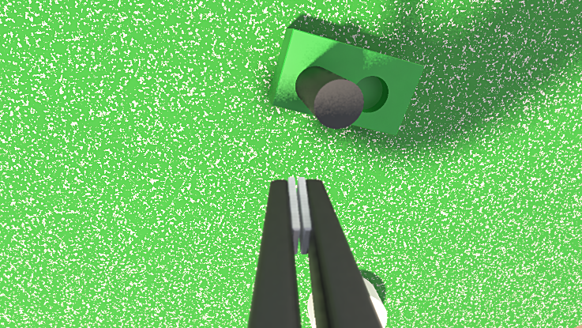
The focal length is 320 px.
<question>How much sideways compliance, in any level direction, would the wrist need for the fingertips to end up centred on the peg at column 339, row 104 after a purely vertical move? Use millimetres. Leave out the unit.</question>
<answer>32</answer>
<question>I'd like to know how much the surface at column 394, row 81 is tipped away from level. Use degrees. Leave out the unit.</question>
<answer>0</answer>
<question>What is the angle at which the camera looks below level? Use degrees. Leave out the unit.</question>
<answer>64</answer>
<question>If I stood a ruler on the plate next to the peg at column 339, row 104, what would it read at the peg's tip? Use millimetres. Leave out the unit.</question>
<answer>45</answer>
